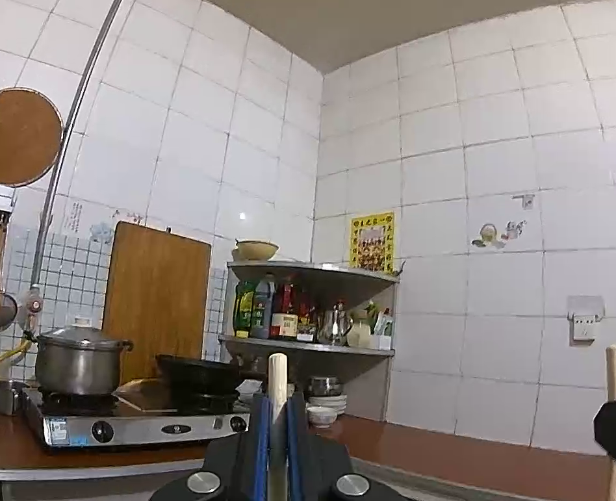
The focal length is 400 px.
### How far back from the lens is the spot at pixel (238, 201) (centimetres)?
Approximately 183.0 centimetres.

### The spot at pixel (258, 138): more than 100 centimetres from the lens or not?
yes

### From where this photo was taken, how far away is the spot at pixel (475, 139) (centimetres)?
It's roughly 166.5 centimetres from the lens.

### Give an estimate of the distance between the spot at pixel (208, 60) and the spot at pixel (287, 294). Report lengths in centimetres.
Estimated: 118.7 centimetres.

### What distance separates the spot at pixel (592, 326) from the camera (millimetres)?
Somewhere near 1172 millimetres.

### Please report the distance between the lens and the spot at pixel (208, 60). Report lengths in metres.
The depth is 1.771 metres.

